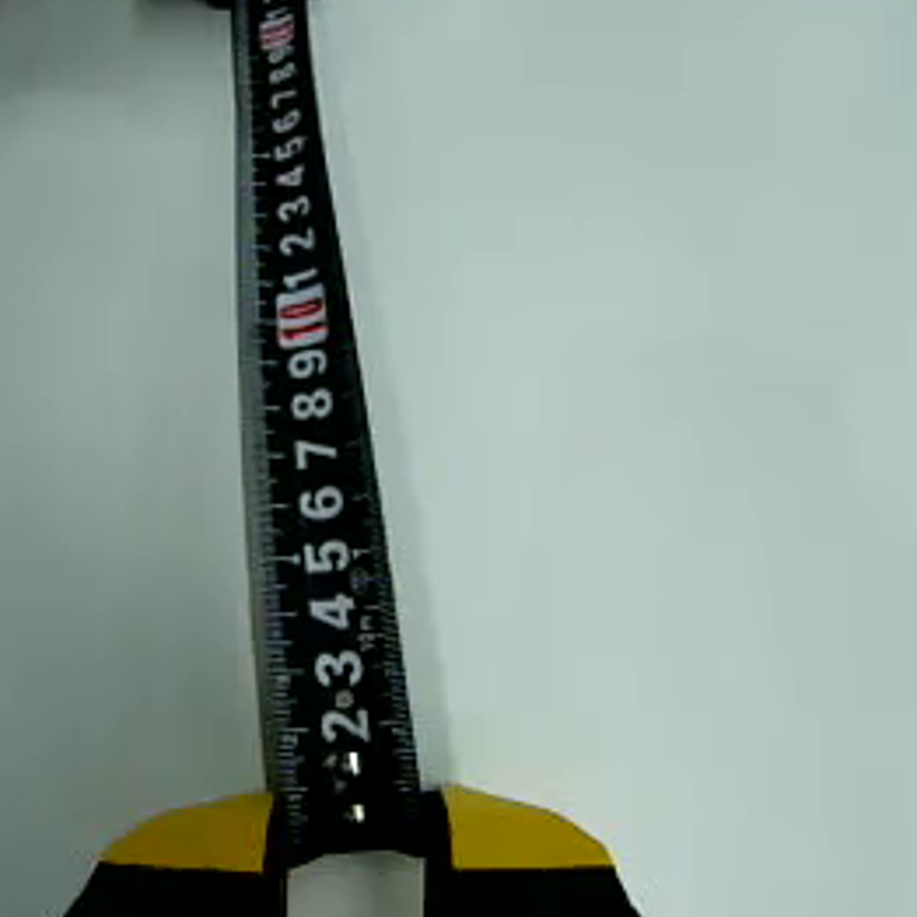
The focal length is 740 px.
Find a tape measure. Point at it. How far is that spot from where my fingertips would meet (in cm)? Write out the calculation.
Where the fingertips would meet: pixel (379, 761), depth ≈ 12.5 cm
Tape measure: pixel (330, 656), depth ≈ 11.5 cm
Forward = object depth − fingertip depth = 11.5 − 12.5 = -1.0 cm
Right of the fingertips ≈ -0.8 cm
Down from the fingertips ≈ -2.4 cm
Distance = √(forward² + right² + down²) = √((-1.0)² + (-0.8)² + (-2.4)²) = 2.7 cm
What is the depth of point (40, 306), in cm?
16.1
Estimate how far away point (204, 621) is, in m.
0.13
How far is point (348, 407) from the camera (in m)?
0.14
